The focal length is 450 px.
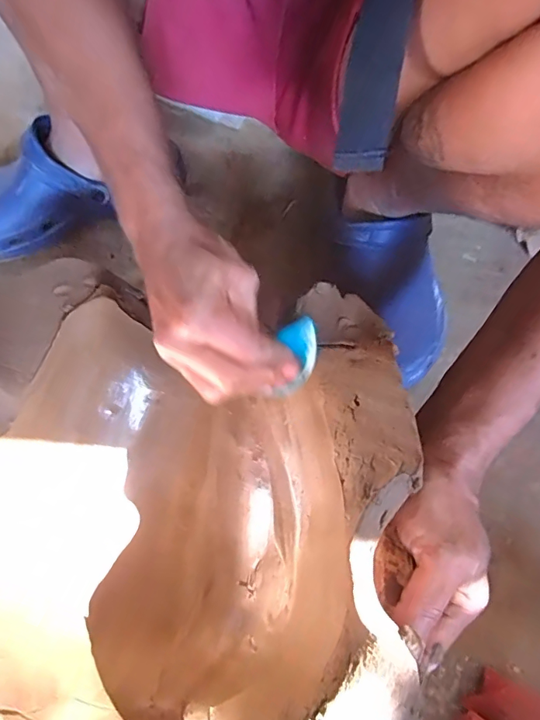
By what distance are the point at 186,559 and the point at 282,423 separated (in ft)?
0.465

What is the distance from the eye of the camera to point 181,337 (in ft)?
0.972

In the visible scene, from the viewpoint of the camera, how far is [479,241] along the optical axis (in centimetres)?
55.3

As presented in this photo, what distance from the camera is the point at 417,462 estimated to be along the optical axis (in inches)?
9.85

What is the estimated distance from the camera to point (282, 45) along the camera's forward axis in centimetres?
39.2

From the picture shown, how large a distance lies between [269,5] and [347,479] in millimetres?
366

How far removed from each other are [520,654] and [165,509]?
12.27 inches

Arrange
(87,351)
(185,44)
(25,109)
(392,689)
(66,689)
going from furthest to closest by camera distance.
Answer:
(25,109), (185,44), (87,351), (66,689), (392,689)

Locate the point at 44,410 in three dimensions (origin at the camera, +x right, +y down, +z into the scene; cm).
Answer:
(-17.1, 3.9, 31.9)

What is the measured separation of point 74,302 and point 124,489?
0.160 metres

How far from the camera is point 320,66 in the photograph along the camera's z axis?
0.370 metres

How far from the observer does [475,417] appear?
27.4 cm

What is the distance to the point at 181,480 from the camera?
0.381 meters

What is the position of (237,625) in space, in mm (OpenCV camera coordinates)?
(-26, 203, 315)

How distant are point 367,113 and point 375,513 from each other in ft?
0.659

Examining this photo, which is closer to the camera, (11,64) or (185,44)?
(185,44)

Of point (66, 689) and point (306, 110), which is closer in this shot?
point (66, 689)

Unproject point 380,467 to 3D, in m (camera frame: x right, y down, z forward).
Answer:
(0.064, 0.066, 0.265)

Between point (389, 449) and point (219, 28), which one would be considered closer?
point (389, 449)

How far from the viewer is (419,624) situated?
0.753 ft

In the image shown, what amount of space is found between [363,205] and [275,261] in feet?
0.414

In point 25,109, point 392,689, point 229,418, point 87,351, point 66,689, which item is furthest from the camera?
point 25,109

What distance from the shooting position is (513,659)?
351 mm
